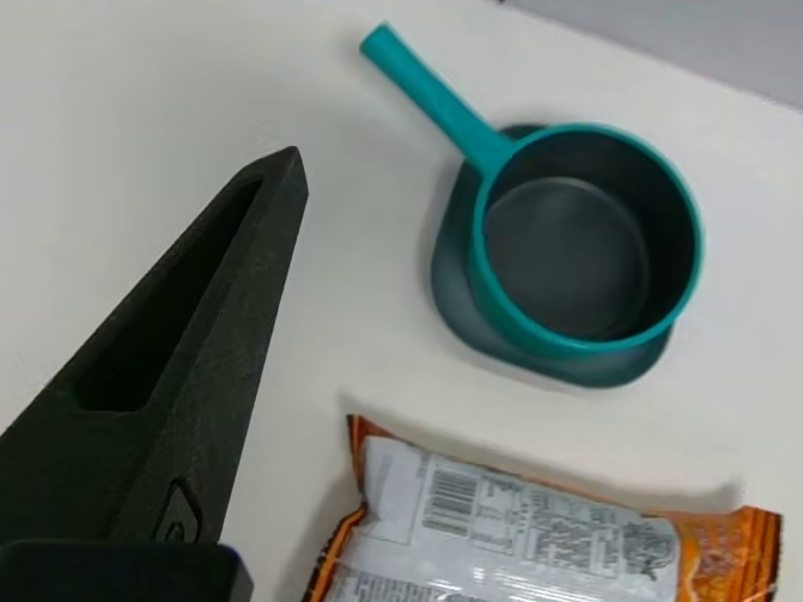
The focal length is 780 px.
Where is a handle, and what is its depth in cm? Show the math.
Location: (482, 144)
Endpoints: (367, 36), (503, 164)
Span in pixels = √((503 - 367)² + (164 - 36)²) = 187 px
Actual span ≈ 8.7 cm
Distance = focal length × actual span / span in pixels = 780 × 8.7 / 187 = 36.3 cm
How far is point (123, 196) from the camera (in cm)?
39.6
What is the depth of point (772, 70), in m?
0.465
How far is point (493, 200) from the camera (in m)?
0.416
